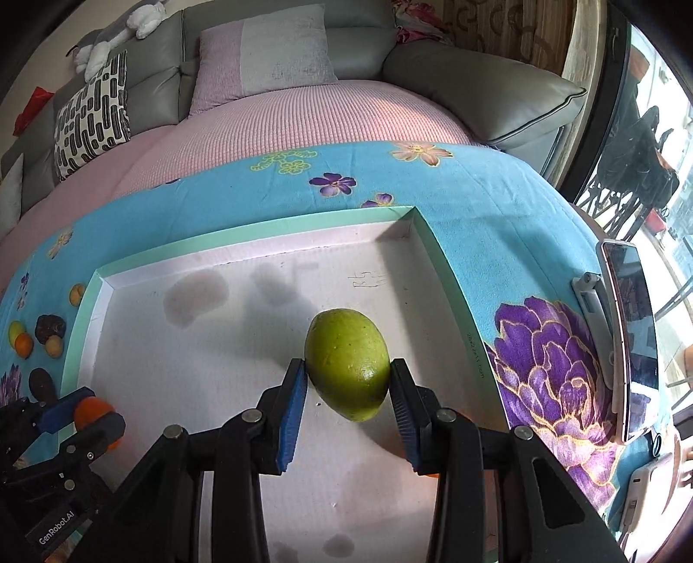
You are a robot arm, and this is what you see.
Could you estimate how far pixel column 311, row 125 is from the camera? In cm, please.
roughly 35.1 centimeters
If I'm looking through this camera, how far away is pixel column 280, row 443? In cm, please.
roughly 6.7 centimeters
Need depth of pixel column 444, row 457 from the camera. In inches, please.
roughly 2.5 inches
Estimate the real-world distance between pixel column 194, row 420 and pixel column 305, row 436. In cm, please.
roughly 6.9 centimeters
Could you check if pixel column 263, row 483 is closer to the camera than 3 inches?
no
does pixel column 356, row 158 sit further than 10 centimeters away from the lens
yes
